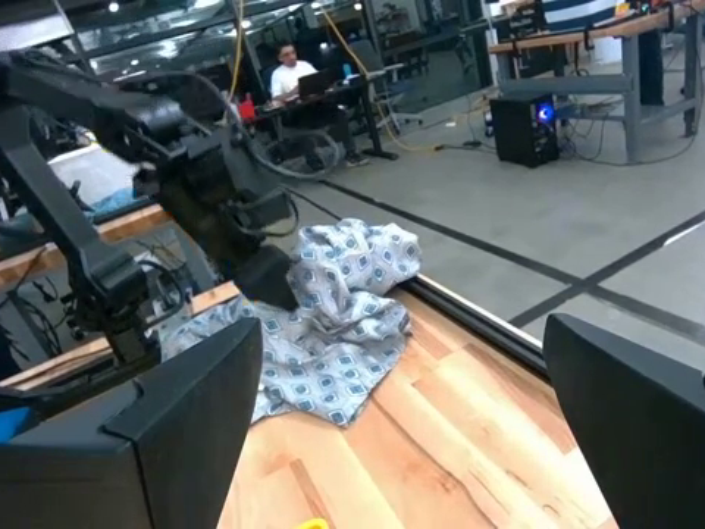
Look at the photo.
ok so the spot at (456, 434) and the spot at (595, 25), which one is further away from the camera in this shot The spot at (595, 25).
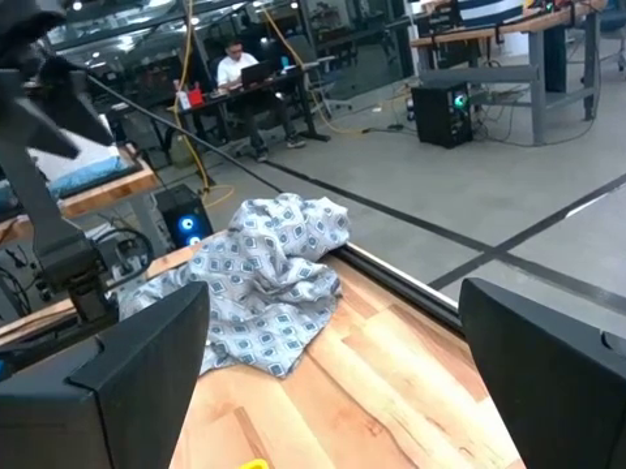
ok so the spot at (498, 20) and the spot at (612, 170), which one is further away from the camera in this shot The spot at (498, 20).
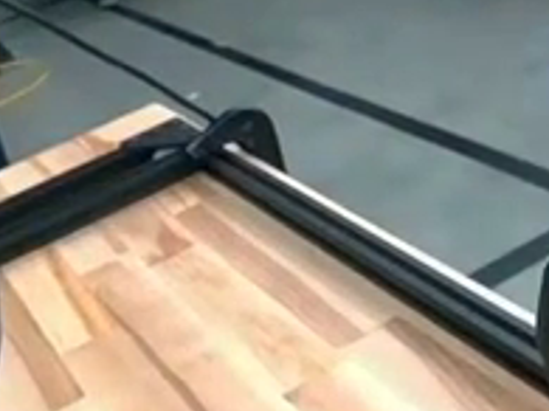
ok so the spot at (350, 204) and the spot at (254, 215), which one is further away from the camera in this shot The spot at (350, 204).
